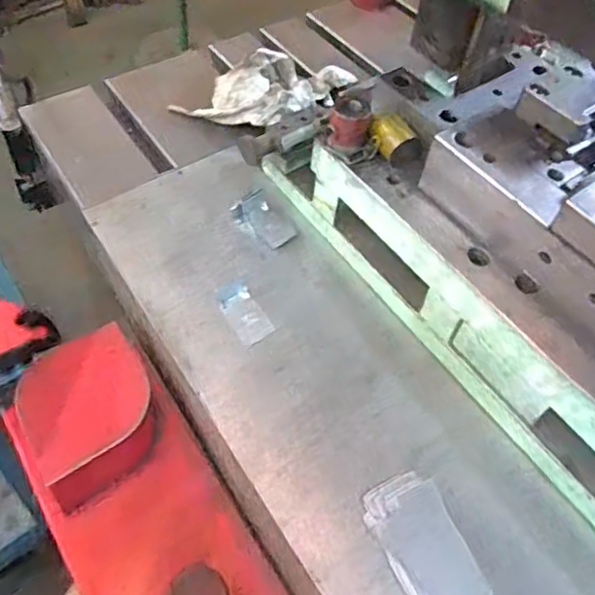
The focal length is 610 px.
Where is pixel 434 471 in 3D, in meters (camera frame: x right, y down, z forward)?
(0.123, 0.147, 0.588)

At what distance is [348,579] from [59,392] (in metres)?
0.323

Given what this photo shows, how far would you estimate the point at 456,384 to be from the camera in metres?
0.630

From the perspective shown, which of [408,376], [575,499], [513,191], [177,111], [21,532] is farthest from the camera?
[21,532]

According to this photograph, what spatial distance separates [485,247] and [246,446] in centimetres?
28.6

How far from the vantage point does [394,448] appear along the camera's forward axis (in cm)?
59.6

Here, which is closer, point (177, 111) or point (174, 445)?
point (174, 445)

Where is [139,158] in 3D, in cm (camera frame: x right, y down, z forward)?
(-22.8, -20.5, 85.1)

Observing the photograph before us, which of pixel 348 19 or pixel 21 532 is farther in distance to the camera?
pixel 21 532

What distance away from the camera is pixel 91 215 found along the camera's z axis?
710 millimetres

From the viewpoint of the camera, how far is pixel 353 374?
0.629 m

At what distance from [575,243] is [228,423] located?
35.0 cm

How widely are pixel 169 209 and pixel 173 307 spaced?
0.437 feet

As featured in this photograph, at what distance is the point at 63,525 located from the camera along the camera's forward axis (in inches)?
24.65

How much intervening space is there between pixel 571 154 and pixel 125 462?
53.0cm

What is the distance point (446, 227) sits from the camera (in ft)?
1.889

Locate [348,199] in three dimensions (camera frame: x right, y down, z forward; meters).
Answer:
(0.056, -0.111, 0.652)

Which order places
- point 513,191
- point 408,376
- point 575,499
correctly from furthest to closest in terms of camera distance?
point 408,376
point 575,499
point 513,191

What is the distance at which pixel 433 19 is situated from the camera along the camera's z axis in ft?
1.865

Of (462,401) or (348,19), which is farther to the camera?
(348,19)

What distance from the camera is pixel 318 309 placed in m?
0.671

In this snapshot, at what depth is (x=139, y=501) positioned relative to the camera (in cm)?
65.2

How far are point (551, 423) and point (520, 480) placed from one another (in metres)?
0.059
